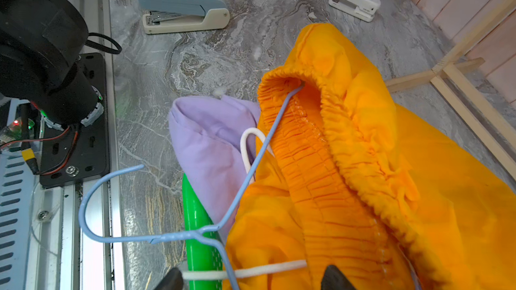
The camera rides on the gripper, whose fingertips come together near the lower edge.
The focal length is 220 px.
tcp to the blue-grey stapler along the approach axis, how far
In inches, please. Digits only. 14.8
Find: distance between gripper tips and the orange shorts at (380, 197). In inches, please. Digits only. 3.7
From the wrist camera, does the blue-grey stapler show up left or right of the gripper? left
